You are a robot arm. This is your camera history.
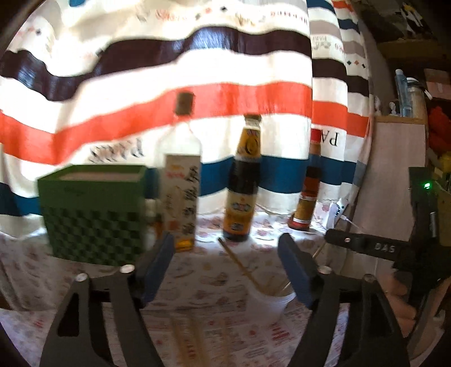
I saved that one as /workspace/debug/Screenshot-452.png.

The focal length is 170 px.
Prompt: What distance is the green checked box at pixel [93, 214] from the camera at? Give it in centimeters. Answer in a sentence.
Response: The photo places the green checked box at pixel [93, 214] at a depth of 17.5 cm.

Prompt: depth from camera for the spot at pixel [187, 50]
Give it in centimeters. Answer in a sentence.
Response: The camera is separated from the spot at pixel [187, 50] by 22.8 cm.

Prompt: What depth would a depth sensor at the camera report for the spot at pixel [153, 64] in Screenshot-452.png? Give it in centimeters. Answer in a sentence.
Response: From where the picture was taken, the spot at pixel [153, 64] in Screenshot-452.png is about 23.1 cm away.

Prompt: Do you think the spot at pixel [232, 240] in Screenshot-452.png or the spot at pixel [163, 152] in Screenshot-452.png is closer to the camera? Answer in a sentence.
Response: When the spot at pixel [232, 240] in Screenshot-452.png and the spot at pixel [163, 152] in Screenshot-452.png are compared by distance to the camera, the closer is the spot at pixel [163, 152] in Screenshot-452.png.

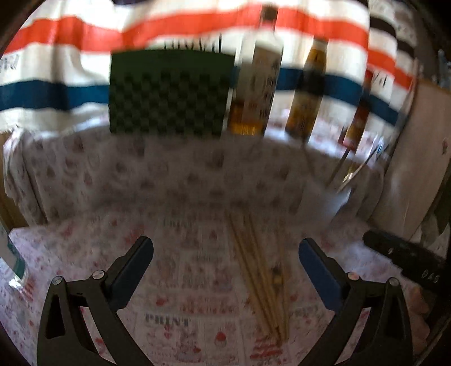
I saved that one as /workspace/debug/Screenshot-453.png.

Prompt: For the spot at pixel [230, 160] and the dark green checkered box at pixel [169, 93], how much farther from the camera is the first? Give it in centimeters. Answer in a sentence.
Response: The distance from the camera to the spot at pixel [230, 160] exceeds that to the dark green checkered box at pixel [169, 93] by 9.3 cm.

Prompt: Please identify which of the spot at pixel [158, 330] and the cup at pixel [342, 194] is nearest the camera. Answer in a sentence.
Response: The spot at pixel [158, 330] and the cup at pixel [342, 194] differ in depth, and the closer of them is the spot at pixel [158, 330].

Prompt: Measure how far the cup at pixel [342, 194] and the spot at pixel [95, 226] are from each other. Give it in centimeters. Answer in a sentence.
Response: The real-world distance between the cup at pixel [342, 194] and the spot at pixel [95, 226] is approximately 44.4 cm.

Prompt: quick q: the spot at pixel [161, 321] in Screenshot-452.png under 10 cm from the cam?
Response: no

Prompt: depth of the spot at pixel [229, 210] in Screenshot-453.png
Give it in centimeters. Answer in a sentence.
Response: The spot at pixel [229, 210] in Screenshot-453.png appears at a camera distance of 33.7 cm.

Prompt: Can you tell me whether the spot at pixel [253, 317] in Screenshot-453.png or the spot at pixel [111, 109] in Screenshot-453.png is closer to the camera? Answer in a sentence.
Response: Comparing the spot at pixel [253, 317] in Screenshot-453.png and the spot at pixel [111, 109] in Screenshot-453.png, the smaller distance from the camera belongs to the spot at pixel [253, 317] in Screenshot-453.png.

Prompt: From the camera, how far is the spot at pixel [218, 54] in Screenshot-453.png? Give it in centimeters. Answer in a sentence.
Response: Seen from the camera, the spot at pixel [218, 54] in Screenshot-453.png lies at a depth of 17.4 cm.

